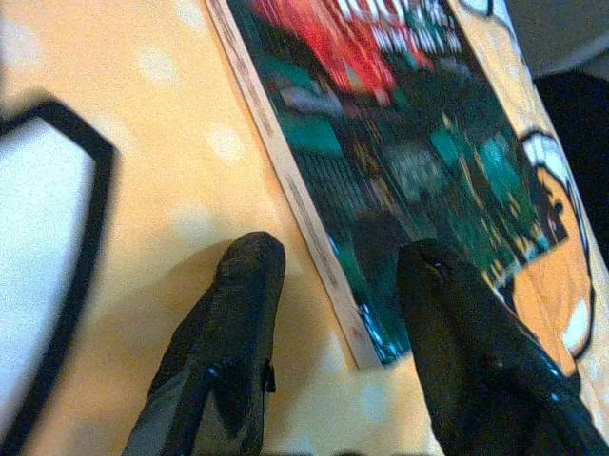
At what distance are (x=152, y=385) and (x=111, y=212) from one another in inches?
1.84

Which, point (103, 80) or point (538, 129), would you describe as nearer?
point (103, 80)

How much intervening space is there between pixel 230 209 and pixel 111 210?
0.031 m

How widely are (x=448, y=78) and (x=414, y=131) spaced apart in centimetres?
5.2

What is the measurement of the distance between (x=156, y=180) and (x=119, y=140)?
0.043 ft

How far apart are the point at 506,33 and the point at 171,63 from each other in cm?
24.9

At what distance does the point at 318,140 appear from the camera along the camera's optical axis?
0.126 meters

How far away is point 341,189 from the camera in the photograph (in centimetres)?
12.5

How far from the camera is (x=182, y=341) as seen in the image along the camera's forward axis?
6.9 centimetres

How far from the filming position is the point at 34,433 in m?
0.074

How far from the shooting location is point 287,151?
0.390 ft

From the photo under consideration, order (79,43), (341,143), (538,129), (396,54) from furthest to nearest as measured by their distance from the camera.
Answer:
(538,129) → (396,54) → (341,143) → (79,43)

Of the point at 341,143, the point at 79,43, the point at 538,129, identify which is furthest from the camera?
the point at 538,129

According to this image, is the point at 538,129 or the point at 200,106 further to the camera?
the point at 538,129

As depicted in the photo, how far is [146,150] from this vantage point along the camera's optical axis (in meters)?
0.102

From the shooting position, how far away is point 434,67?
183 mm

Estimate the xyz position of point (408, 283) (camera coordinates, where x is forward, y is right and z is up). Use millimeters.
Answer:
(95, 25, -13)

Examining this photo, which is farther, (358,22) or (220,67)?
(358,22)

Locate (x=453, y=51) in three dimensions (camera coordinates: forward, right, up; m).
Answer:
(0.200, 0.076, 0.093)

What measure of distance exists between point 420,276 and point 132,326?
0.066 metres

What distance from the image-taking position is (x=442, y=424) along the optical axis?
74mm

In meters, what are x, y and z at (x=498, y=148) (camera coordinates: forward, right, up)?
(0.197, 0.098, 0.042)

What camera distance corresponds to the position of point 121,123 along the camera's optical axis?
0.100 m
